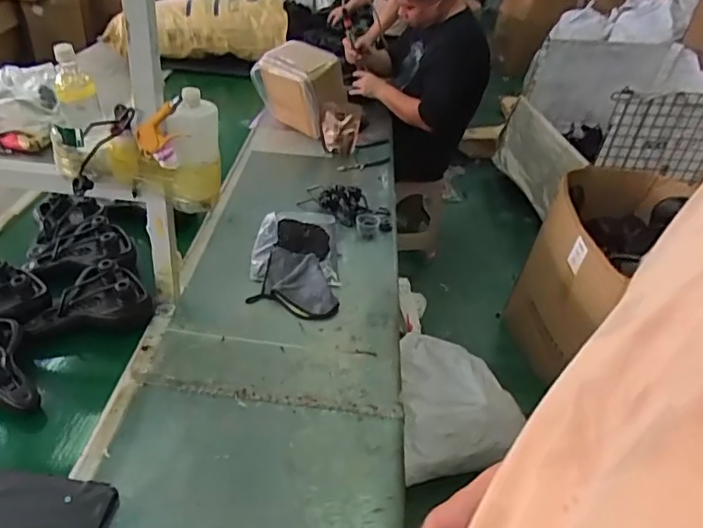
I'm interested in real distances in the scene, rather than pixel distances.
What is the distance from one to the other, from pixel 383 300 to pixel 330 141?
75.0 centimetres

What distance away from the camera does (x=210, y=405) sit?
3.120 feet

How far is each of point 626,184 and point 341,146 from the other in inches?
40.32

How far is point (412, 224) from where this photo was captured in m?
2.724

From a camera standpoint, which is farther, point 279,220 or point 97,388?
point 279,220

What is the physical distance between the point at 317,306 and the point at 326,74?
38.57 inches

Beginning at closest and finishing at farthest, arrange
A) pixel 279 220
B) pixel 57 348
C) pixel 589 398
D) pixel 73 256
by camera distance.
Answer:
pixel 589 398 < pixel 57 348 < pixel 73 256 < pixel 279 220

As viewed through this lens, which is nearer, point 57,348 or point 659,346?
point 659,346

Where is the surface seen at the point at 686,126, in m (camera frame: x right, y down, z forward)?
(1.355, -0.562, 2.434)

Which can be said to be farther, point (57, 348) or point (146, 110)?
point (57, 348)

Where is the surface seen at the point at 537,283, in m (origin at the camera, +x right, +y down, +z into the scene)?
(0.630, 0.069, 1.964)

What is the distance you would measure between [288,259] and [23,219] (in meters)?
0.681

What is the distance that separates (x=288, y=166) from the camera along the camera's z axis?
1.743m

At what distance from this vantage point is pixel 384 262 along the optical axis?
141.9 centimetres

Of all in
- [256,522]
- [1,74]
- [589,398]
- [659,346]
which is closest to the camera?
[659,346]

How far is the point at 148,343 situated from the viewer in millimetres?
1054

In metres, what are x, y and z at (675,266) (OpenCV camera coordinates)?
(0.157, 0.002, 0.288)

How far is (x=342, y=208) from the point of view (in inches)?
60.34

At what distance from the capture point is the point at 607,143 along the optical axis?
2441 mm

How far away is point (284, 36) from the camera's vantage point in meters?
2.504

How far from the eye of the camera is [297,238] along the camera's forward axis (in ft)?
4.433

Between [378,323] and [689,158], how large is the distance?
195.4cm

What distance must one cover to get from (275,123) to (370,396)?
4.370 feet
